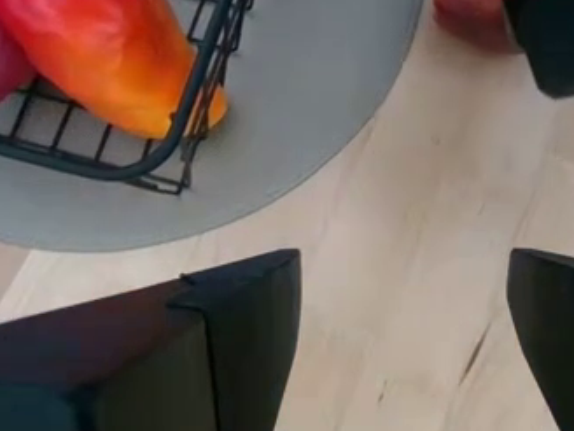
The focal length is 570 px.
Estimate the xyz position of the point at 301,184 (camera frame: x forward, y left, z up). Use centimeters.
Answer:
(30.8, -0.9, 1.7)

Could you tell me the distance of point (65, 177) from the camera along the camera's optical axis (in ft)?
1.037

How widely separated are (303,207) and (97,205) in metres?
0.109

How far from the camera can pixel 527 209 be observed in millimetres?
298

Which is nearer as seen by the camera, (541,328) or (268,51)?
(541,328)

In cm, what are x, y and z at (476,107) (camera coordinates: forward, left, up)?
(31.4, -10.9, 6.2)

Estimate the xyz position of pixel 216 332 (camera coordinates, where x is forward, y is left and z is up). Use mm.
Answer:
(66, 8, -13)

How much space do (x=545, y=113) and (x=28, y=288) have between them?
29.4cm

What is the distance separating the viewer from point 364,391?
0.279 m

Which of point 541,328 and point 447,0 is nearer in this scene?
point 541,328

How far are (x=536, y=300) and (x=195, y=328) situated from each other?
6.4 cm

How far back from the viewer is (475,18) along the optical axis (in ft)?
0.940

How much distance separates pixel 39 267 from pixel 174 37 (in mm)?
139

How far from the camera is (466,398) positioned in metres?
0.276

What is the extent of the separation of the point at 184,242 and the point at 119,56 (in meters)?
0.105

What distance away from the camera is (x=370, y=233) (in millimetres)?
299

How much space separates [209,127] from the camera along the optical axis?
31.8 centimetres

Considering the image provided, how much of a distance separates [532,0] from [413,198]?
0.131 metres

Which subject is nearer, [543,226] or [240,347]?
[240,347]

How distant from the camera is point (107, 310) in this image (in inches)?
2.61

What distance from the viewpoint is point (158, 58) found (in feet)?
0.809
